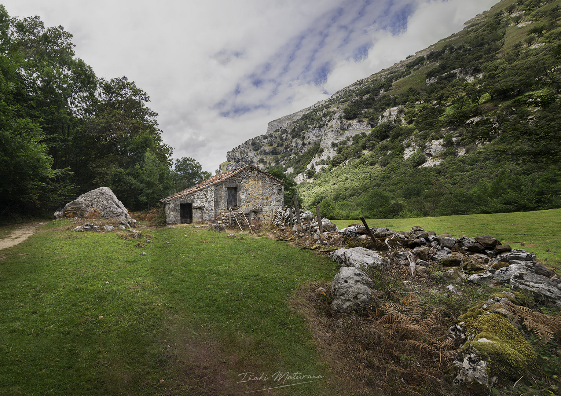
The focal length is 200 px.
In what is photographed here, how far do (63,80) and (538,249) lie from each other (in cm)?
3904

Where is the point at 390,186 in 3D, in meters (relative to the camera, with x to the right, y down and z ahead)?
(18.28, -1.98, 33.25)

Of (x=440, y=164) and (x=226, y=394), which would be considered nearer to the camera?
(x=226, y=394)

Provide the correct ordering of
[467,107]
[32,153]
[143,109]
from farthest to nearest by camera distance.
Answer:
[143,109] > [32,153] > [467,107]

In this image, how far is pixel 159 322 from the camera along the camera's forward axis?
5.00 m

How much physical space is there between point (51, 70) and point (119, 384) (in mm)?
31653

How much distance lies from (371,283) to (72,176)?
114 feet

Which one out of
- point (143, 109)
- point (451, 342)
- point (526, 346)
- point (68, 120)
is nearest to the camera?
point (526, 346)

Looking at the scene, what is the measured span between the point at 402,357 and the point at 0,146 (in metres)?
19.4

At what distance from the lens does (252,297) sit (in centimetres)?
635

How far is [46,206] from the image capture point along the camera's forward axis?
1955 cm

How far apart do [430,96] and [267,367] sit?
1484 centimetres

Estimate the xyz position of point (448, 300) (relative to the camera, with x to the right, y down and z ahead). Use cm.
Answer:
(431, 263, 515)

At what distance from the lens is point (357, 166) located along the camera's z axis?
49094 mm

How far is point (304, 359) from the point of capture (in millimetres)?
4223

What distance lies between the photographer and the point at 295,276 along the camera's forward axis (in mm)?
8062

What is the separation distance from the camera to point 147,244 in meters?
11.8

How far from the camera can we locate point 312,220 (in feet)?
48.7

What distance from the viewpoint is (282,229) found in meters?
17.5

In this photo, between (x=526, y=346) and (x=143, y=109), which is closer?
(x=526, y=346)

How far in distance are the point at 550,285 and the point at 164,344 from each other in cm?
896

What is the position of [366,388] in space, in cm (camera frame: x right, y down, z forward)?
(154, 341, 359)

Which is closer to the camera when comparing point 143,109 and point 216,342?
point 216,342
